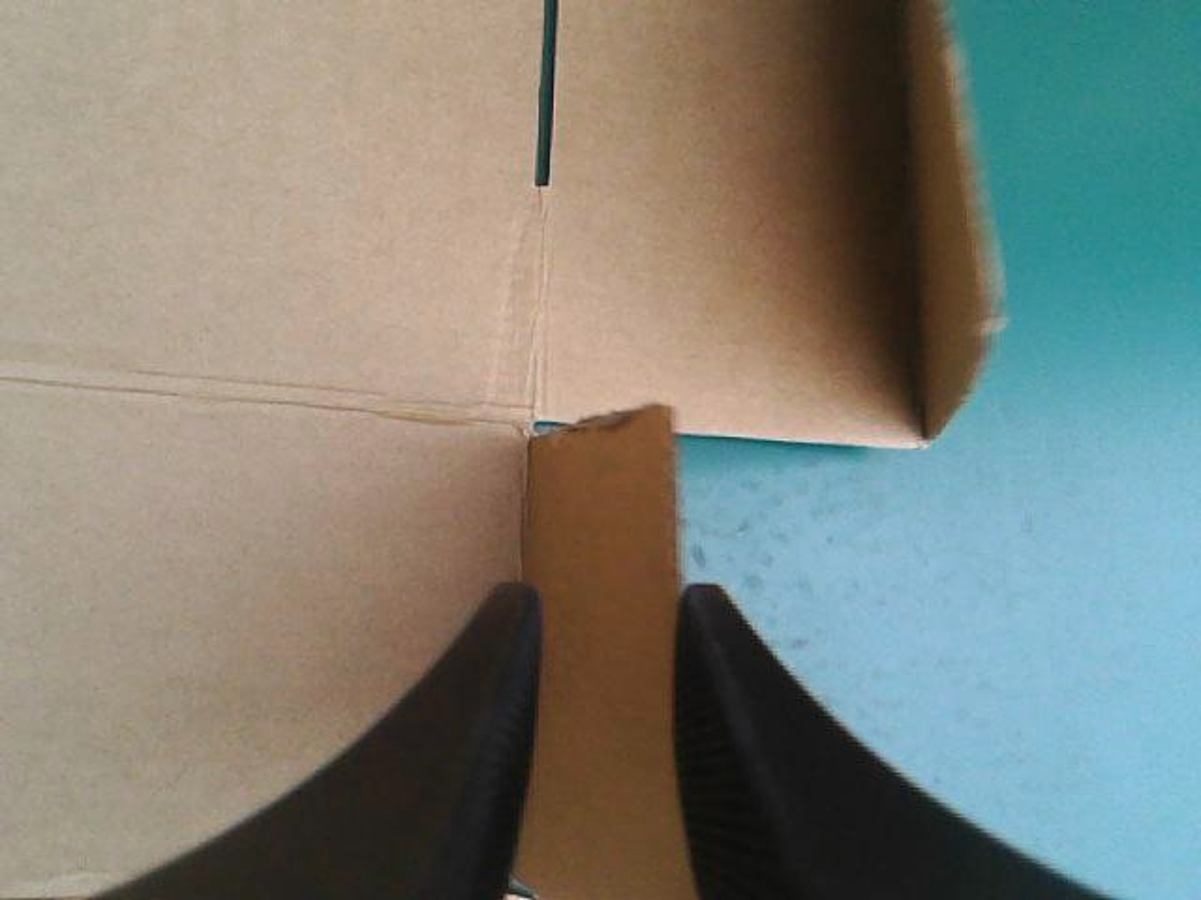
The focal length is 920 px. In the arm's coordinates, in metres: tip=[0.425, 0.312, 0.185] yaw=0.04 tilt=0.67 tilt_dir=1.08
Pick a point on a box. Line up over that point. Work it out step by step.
Box: at (303, 300)
Where the gripper would land: (443, 622)
Gap right in the picture ≈ -0.035 m
Gap up in the picture ≈ 0.070 m
Picture right, in the arm's axes = (cos(yaw), sin(yaw)) = (cos(0.04), sin(0.04)) = (0.999, 0.040)
Picture up, in the arm's axes = (-sin(yaw), cos(yaw)) = (-0.040, 0.999)
Move = gap right · picture right + gap up · picture up = -0.035 · (0.999, 0.040) + 0.070 · (-0.040, 0.999) = (-0.038, 0.069) m
New position = tip + move = (0.425, 0.312) + (-0.038, 0.069) = (0.387, 0.381) m
Distance to move = √((-0.038)² + 0.069²) = 0.079 m
Lined up before moving (within 0.02 m)? 0.079 ≥ 0.02, so no
